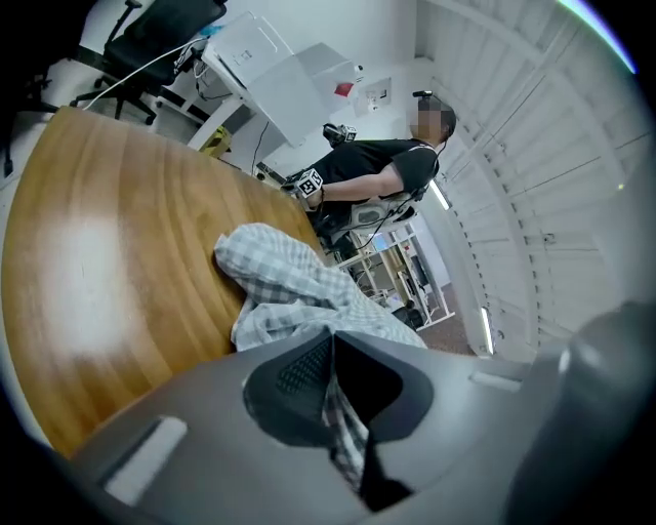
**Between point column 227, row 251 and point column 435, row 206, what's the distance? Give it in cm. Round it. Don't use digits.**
four hundred three centimetres

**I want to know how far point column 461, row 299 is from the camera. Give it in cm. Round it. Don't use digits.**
three hundred centimetres

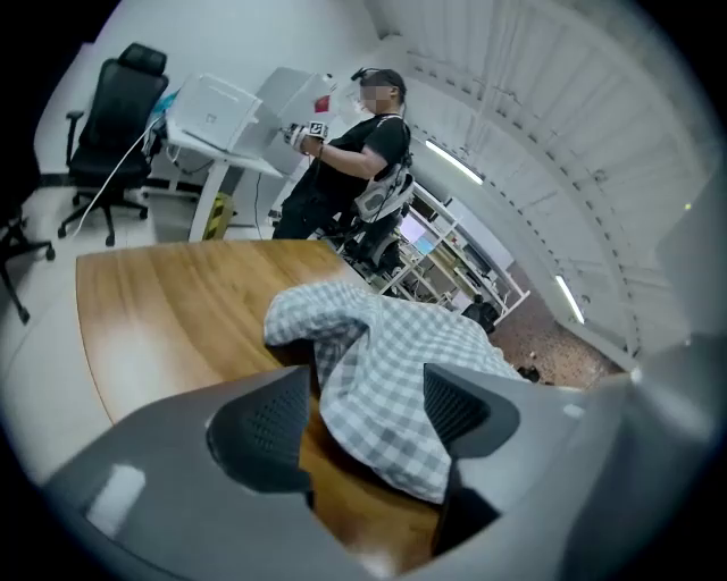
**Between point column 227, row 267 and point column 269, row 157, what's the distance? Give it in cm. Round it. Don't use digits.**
one hundred forty-three centimetres

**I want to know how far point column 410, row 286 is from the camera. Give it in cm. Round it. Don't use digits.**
three hundred thirty-eight centimetres

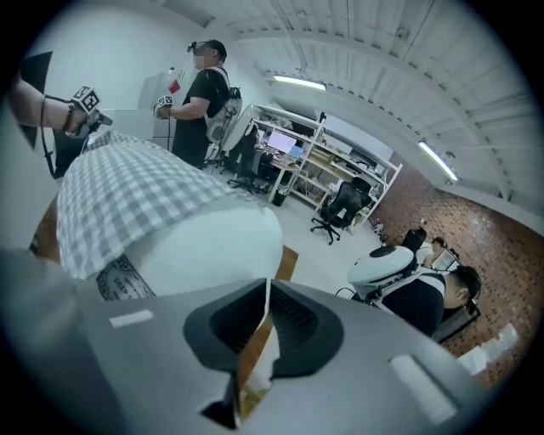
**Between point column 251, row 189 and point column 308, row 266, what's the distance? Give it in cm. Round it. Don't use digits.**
one hundred sixty-eight centimetres

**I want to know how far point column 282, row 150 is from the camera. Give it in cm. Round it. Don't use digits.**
two hundred forty-nine centimetres

